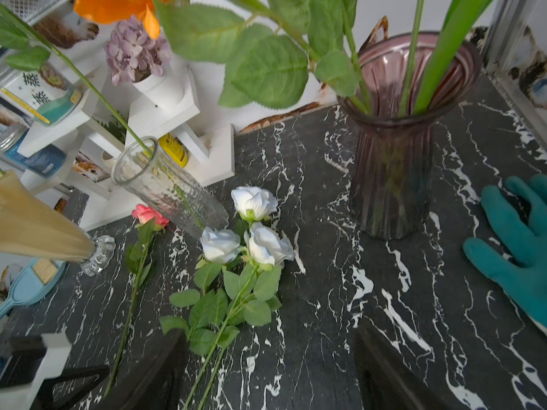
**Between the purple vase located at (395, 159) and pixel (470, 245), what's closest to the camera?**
the purple vase located at (395, 159)

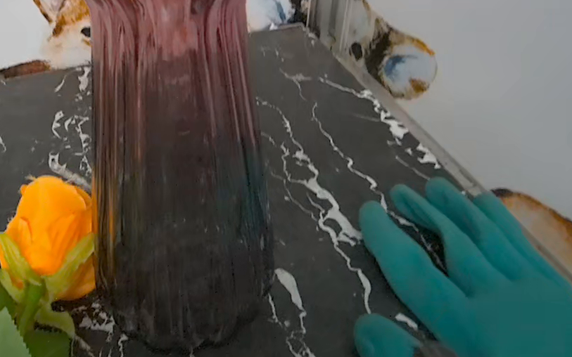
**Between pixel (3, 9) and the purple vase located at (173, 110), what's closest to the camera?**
the purple vase located at (173, 110)

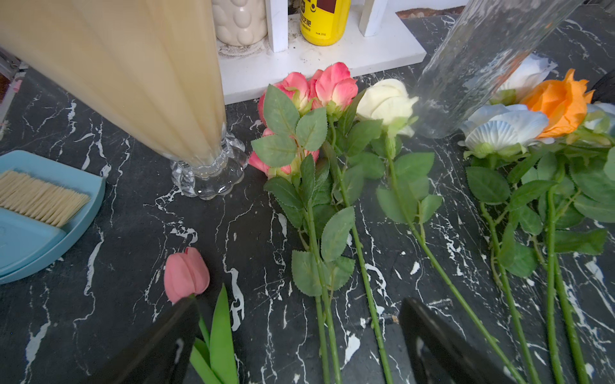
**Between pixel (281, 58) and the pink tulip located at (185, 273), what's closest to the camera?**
the pink tulip located at (185, 273)

